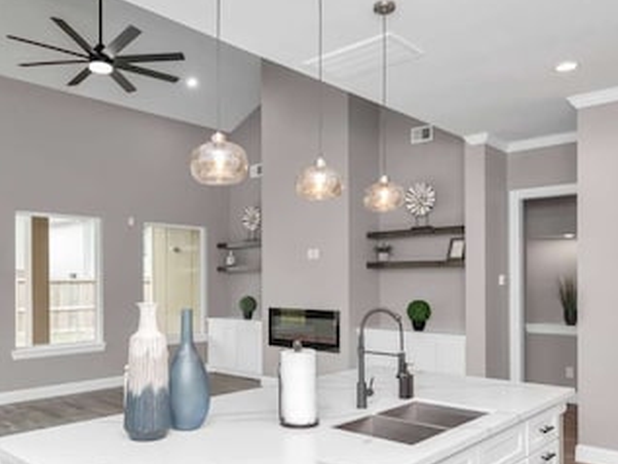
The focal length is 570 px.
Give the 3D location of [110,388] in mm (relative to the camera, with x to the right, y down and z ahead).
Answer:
(-2424, 1912, 6722)

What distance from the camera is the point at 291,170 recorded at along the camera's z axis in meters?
6.72

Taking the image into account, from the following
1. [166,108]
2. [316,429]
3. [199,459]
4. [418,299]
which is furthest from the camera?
[166,108]

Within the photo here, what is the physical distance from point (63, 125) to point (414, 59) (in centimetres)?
462

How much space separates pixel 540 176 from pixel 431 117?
1494 millimetres

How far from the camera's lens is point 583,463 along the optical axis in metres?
4.17

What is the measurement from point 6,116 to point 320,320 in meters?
4.06

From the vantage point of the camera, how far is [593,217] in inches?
166

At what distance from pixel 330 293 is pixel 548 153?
8.38ft

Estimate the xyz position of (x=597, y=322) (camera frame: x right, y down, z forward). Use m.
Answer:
(2.04, 0.65, 4.15)

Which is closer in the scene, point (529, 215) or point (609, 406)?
point (609, 406)

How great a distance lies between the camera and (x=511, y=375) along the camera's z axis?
18.9 feet

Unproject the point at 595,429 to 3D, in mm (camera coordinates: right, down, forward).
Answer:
(2046, 1429, 4148)

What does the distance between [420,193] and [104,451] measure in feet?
16.5

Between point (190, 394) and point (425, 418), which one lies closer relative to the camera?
point (190, 394)

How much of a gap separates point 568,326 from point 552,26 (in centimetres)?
384

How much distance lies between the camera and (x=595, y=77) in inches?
153

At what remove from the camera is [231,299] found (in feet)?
27.4

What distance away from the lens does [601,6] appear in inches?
115

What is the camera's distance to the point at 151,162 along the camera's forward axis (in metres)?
7.44

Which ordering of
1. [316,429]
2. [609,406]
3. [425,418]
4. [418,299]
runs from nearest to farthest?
1. [316,429]
2. [425,418]
3. [609,406]
4. [418,299]

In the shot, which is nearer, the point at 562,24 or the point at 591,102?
the point at 562,24

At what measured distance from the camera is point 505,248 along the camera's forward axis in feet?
19.0
